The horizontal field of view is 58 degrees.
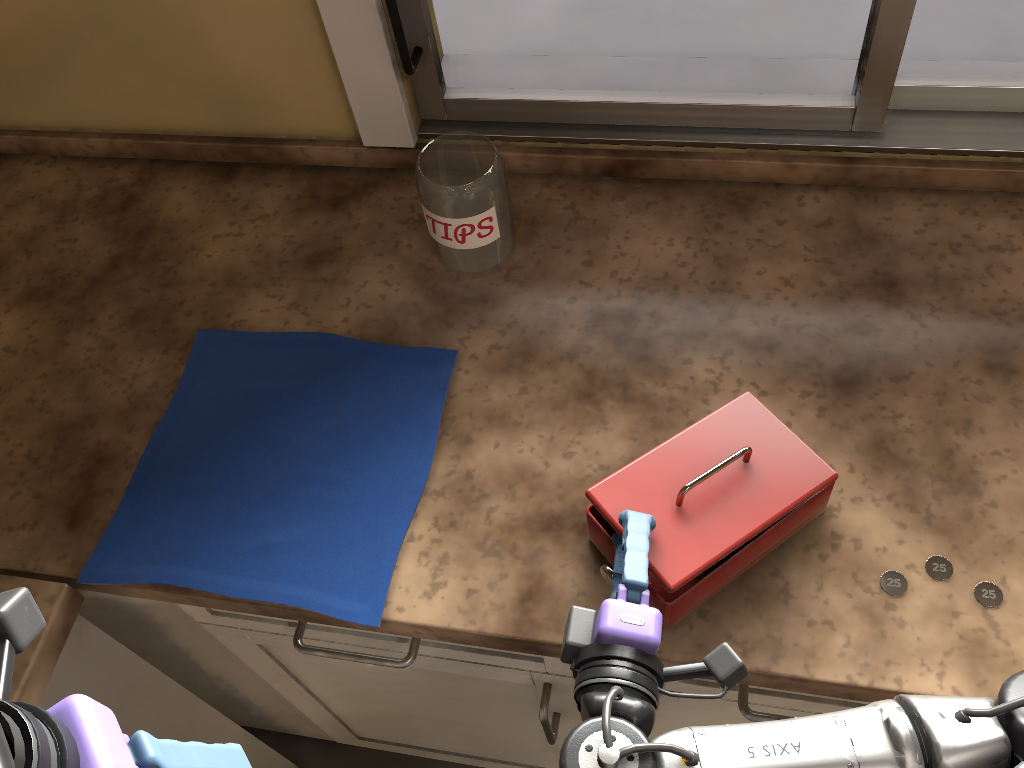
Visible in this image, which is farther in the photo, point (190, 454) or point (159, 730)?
point (159, 730)

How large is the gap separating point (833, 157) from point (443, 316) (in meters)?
0.500

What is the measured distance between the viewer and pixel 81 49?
117.6cm

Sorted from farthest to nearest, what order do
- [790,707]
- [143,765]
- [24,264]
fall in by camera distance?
[24,264] → [790,707] → [143,765]

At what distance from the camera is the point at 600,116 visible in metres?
1.142

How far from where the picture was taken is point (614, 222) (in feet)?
3.715

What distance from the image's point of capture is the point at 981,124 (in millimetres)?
1081

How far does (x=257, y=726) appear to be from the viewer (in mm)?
1747

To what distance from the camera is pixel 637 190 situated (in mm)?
1158

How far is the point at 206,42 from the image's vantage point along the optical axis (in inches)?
44.51

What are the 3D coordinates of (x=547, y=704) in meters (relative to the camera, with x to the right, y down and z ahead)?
(0.040, 0.364, 1.054)

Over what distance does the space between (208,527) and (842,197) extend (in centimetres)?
81.6

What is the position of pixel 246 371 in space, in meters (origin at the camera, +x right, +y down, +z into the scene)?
(-0.306, -0.014, 1.066)

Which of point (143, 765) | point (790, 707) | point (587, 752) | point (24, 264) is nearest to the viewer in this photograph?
point (143, 765)

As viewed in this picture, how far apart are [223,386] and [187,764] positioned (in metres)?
0.659

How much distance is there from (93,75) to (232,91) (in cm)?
19.1

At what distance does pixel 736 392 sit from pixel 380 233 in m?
0.489

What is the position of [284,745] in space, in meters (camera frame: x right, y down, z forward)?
(-0.427, 0.679, 1.739)

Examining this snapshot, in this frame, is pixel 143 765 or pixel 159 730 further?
pixel 159 730

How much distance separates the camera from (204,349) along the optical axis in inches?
43.00

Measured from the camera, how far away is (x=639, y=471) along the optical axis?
84.0 centimetres

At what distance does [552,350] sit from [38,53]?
77.9cm
